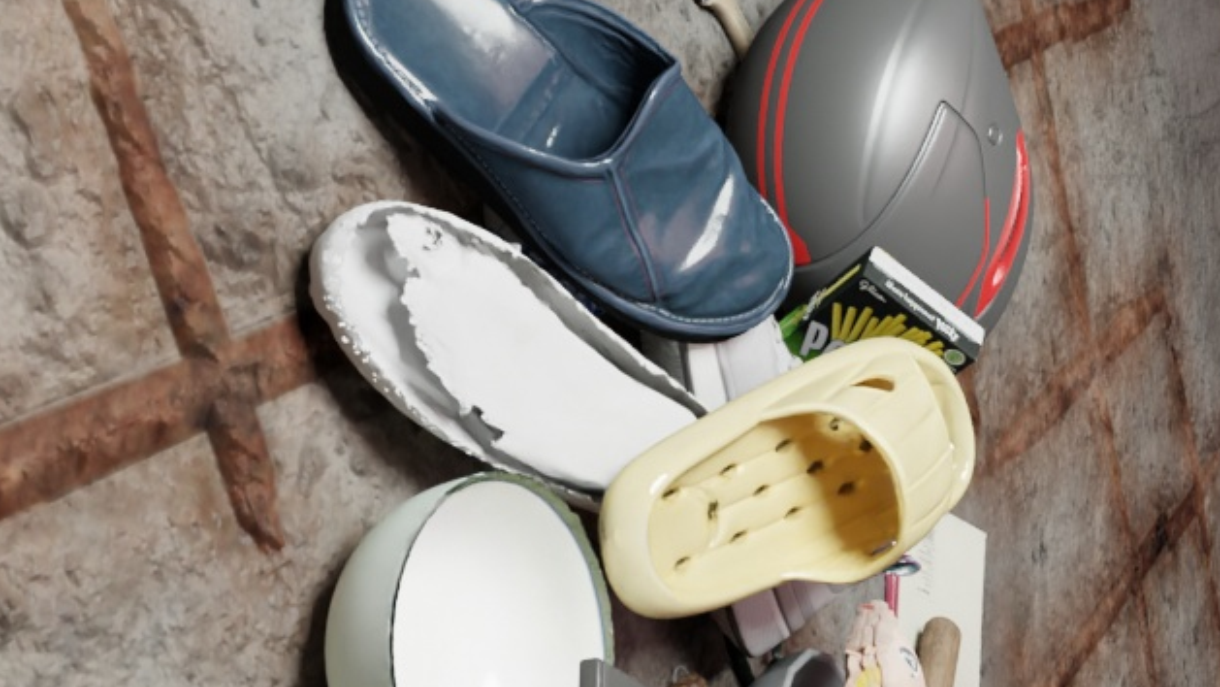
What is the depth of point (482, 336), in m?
0.797
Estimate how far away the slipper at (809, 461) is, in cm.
88.8
